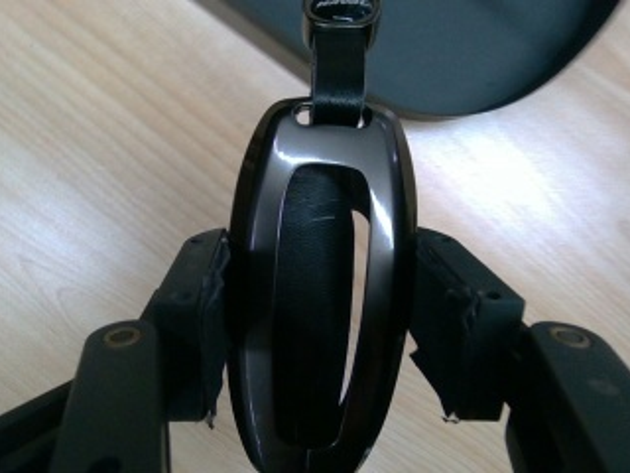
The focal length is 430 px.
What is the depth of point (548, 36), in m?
0.212
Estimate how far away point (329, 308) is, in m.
0.090
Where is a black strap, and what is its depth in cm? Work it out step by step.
Location: (339, 50)
Edges: (339, 34), (339, 125)
Apparent size = 125 - 34 = 91 px
Physical size ≈ 1.7 cm
Depth = focal length · physical size / apparent size = 430 · 1.7 / 91 = 8.0 cm
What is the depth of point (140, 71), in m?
0.232
